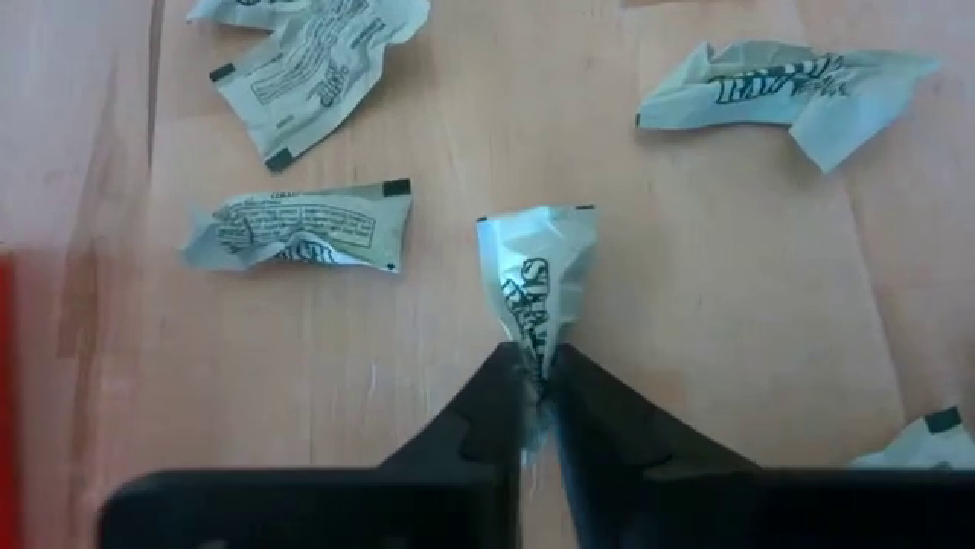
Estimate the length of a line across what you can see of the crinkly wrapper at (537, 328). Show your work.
Real size ≈ 4.1 cm
Opposite edges: (537, 208), (537, 400)
Size in the image = 400 − 208 = 192 px
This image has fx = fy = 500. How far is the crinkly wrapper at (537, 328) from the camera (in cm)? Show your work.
Depth = focal length × real size ÷ size in the image = 500 × 4.1 ÷ 192 = 10.7 cm
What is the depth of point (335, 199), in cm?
11.3
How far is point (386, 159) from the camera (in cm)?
12.6
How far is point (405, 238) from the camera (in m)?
0.121
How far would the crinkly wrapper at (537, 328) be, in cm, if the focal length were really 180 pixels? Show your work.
Depth = focal length × real size ÷ size in the image = 180 × 4.1 ÷ 192 = 3.8 cm
